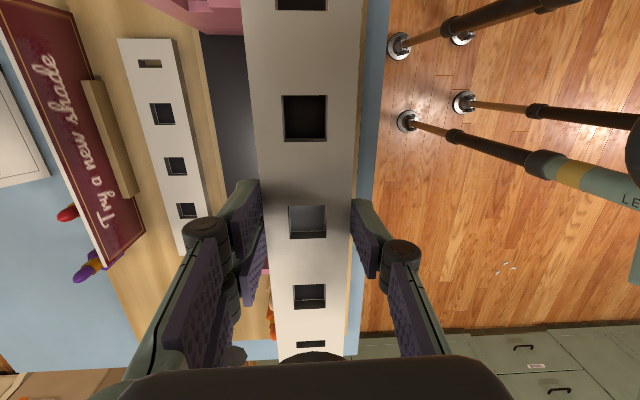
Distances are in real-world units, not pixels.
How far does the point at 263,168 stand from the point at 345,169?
41 millimetres

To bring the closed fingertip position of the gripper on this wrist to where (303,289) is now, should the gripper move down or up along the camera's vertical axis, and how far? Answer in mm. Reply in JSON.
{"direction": "down", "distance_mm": 45}

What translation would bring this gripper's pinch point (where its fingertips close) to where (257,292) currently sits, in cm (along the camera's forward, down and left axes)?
(24.2, 12.3, 8.7)

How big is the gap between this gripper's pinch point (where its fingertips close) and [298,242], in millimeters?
17

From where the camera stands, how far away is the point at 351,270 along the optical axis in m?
0.38

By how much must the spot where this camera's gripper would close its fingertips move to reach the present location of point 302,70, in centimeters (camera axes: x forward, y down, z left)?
(-2.3, -7.1, 0.1)

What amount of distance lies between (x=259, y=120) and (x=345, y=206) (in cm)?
6.2

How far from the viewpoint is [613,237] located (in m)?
1.48

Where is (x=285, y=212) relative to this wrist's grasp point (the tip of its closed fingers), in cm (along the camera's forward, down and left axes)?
(0.4, -0.8, 1.2)

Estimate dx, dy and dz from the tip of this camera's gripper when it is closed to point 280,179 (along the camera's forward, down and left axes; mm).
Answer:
(-4, -26, 14)

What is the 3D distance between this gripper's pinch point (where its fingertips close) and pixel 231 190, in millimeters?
186

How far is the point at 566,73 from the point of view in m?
1.08

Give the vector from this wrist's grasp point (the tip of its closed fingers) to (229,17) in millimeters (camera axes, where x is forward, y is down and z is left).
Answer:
(37, -138, 54)

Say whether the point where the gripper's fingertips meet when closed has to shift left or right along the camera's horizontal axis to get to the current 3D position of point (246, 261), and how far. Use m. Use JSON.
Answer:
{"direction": "left", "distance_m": 0.027}

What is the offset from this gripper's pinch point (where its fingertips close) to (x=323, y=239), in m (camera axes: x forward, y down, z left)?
(0.013, 0.008, -0.009)

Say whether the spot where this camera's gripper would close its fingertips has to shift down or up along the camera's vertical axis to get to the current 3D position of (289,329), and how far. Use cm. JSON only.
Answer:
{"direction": "down", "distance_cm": 7.4}

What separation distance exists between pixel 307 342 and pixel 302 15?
198mm

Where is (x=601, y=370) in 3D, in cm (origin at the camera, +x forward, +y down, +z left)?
(142.7, 97.1, -160.3)

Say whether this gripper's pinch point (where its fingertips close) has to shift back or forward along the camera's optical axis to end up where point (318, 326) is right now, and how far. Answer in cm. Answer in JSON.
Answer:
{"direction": "forward", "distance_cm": 4.1}

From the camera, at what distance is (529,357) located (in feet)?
4.91
